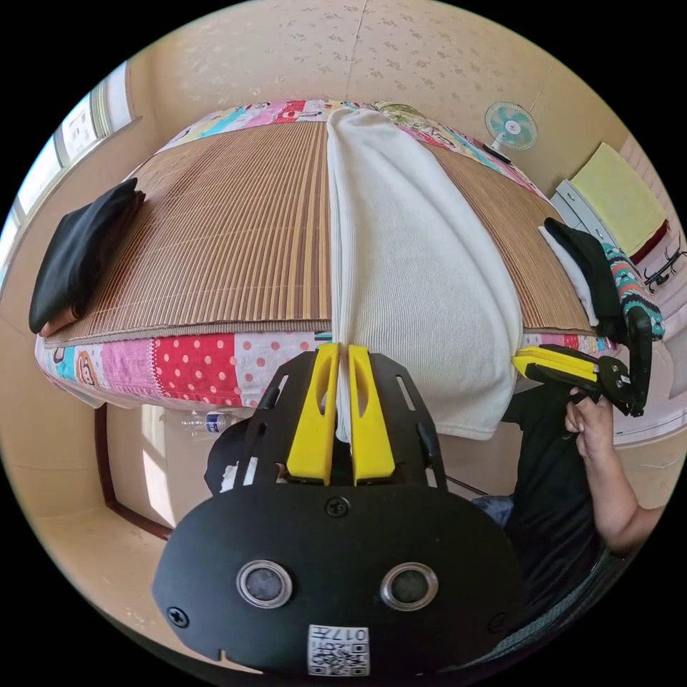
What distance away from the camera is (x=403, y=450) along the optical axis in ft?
0.219

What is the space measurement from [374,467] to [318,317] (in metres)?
0.163

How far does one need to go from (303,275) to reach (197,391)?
7.18 inches

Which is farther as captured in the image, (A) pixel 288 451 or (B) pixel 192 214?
(B) pixel 192 214

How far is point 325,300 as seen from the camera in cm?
20.9

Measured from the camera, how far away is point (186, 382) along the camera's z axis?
18.6cm

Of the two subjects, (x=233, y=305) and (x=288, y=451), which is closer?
(x=288, y=451)

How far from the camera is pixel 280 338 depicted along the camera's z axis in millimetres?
198

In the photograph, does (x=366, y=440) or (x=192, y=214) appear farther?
(x=192, y=214)

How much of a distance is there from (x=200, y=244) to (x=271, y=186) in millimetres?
171

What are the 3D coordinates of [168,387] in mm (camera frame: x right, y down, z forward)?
(-218, 45, 186)

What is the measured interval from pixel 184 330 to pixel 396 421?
0.230 m

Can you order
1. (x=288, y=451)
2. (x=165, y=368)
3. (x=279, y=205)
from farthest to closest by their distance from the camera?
1. (x=279, y=205)
2. (x=165, y=368)
3. (x=288, y=451)

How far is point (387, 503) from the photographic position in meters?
0.047

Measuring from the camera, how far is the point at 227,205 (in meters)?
0.252

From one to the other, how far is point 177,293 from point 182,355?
80 mm

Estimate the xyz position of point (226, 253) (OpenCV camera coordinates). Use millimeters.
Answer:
(-157, -126, 219)

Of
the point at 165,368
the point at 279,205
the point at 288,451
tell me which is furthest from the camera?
the point at 279,205

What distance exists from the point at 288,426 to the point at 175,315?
0.220m

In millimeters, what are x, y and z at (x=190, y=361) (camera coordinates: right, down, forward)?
(-173, 13, 184)

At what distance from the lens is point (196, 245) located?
0.219m

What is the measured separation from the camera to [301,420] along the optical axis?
76mm

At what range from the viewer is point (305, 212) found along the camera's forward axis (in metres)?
0.257
